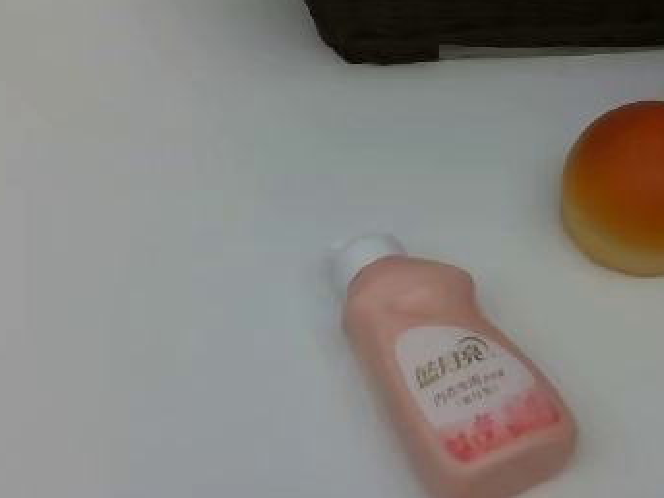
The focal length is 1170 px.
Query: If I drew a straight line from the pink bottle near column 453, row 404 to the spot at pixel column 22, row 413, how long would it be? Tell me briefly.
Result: Approximately 0.162 m.
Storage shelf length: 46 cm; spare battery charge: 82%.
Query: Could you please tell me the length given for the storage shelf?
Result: 46 cm.
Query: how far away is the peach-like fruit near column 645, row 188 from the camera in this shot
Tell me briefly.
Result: Looks like 0.445 m.
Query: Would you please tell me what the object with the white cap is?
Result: A pink bottle.
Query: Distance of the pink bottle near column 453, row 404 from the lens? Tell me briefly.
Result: Close to 0.402 m.
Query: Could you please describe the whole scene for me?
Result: A pink bottle with a white cap and a printed label lies on a plain, pale surface. To its right is a rounded object, orange-brown on top and pale yellow below, partly cut off by the edge of the photo. Part of a dark object is visible along the top edge.
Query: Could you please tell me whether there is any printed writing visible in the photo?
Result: Yes, there is.
